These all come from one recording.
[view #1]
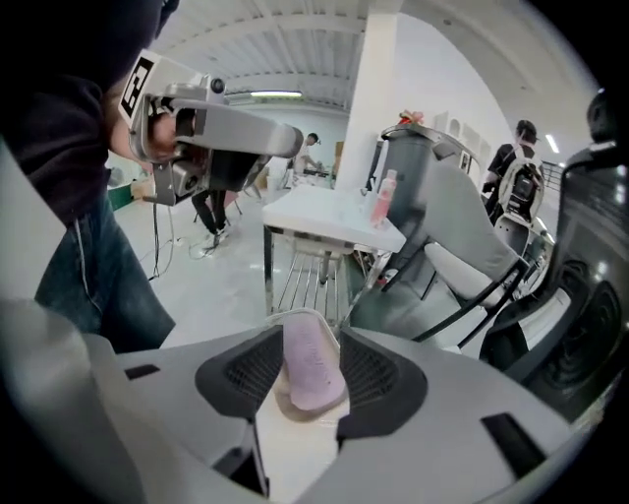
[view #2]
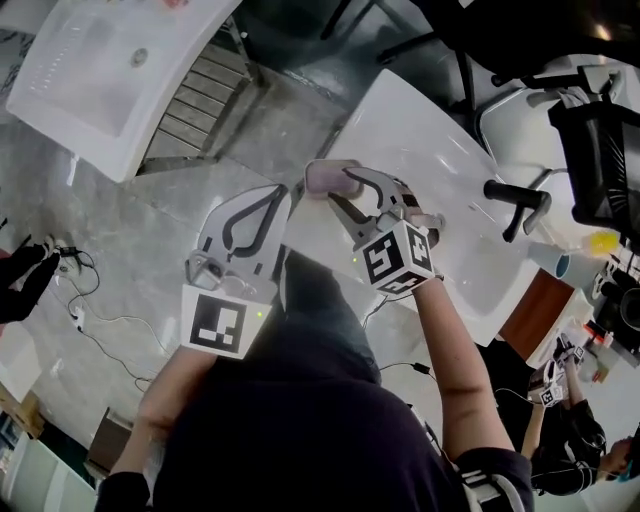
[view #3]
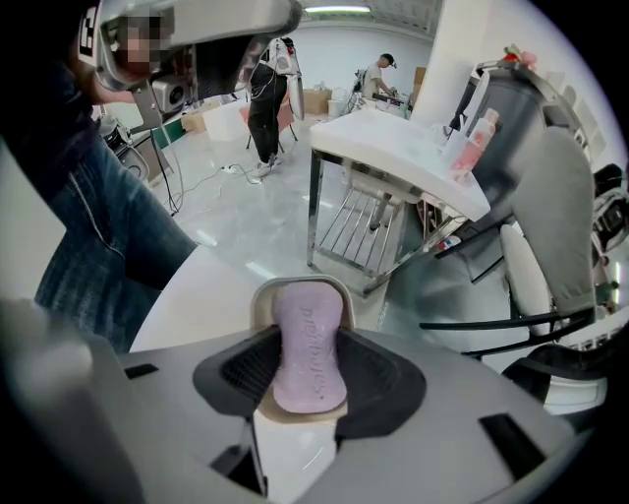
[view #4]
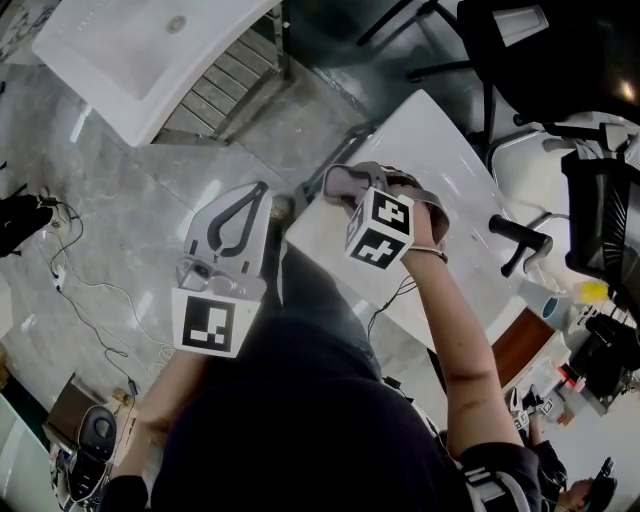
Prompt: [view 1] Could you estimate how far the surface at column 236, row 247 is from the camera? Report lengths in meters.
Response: 1.463

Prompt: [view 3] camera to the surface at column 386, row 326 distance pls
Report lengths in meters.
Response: 0.554

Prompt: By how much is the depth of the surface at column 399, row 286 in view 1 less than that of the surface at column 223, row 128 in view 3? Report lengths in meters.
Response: 0.708

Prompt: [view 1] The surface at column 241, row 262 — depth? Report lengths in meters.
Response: 1.301

